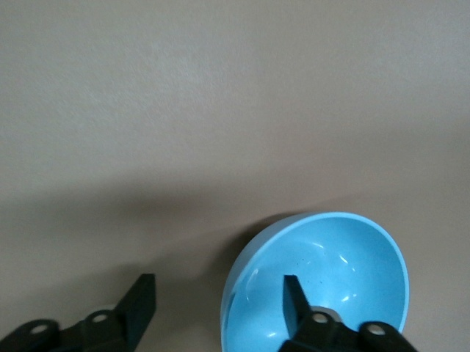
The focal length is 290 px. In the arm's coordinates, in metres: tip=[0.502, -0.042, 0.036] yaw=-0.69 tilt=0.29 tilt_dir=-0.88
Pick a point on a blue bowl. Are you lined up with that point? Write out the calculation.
Blue bowl: at (345, 259)
Where the gripper would land: (206, 257)
Error right in the picture ≈ 0.104 m
Error up in the picture ≈ -0.009 m
Picture right, in the arm's axes = (cos(yaw), sin(yaw)) = (cos(-0.69), sin(-0.69)) = (0.771, -0.637)
Picture up, in the arm's axes = (-sin(yaw), cos(yaw)) = (0.637, 0.771)
Move = error right × picture right + error up × picture up = 0.104 × (0.771, -0.637) + (-0.009) × (0.637, 0.771) = (0.074, -0.073) m
Goal = tip + move = (0.502, -0.042) + (0.074, -0.073) = (0.576, -0.115) m
Length of the move = √(0.074² + (-0.073)²) = 0.104 m
Lined up (within 0.02 m)? 0.104 ≥ 0.02, so no
